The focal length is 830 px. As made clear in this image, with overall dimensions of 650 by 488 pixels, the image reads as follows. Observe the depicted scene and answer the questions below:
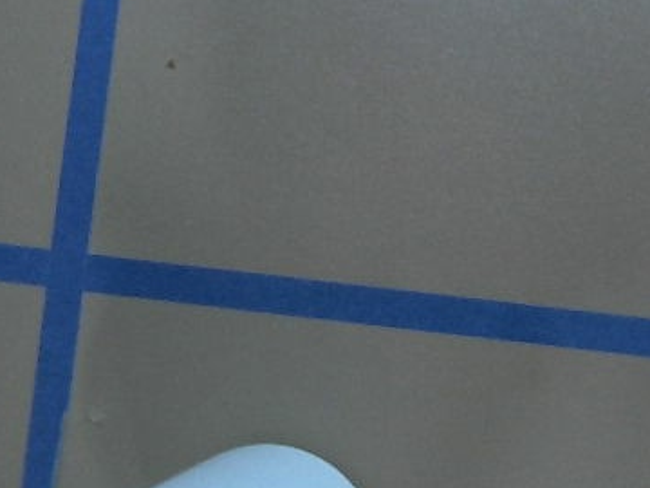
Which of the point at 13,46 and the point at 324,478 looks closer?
the point at 324,478

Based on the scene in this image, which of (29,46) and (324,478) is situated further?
(29,46)

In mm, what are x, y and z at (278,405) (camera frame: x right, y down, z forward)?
(-12, 42, 222)

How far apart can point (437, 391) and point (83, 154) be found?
112 millimetres

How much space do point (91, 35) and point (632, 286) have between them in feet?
0.514

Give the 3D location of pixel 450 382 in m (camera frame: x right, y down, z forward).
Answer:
(0.033, 0.036, 0.217)

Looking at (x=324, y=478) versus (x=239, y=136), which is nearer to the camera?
(x=324, y=478)

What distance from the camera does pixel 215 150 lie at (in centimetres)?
22.1

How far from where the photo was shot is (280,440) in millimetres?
222

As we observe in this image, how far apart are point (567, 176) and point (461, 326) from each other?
4.8 centimetres

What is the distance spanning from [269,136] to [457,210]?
0.174 feet

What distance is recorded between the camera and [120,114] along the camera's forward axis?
0.223 metres

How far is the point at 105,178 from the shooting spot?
0.735 ft

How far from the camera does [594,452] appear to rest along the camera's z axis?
8.42 inches

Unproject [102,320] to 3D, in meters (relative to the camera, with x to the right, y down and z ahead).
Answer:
(-0.058, 0.020, 0.226)

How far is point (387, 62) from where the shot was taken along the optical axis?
0.707 ft

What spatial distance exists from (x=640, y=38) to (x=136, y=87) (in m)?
0.133

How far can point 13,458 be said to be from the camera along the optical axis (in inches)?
9.02

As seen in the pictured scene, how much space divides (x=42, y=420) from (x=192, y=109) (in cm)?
9.1

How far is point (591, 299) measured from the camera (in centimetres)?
21.3

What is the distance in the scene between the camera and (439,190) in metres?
0.215
